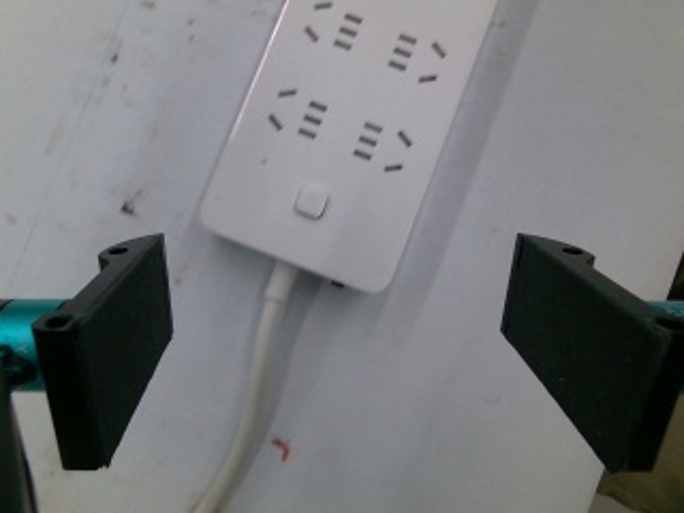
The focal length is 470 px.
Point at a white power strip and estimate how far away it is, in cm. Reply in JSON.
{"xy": [321, 180], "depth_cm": 19.7}
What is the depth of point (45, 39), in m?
0.231
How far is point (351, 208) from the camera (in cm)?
19.7
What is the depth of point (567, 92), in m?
0.228
